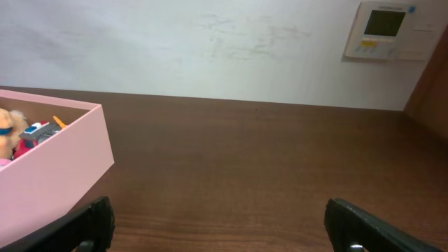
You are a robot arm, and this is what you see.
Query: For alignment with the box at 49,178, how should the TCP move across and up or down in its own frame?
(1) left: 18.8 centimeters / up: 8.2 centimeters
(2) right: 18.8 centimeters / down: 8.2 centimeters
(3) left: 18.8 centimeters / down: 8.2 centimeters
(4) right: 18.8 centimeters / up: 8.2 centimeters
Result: 3
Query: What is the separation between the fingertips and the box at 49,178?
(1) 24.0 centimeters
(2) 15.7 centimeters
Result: 1
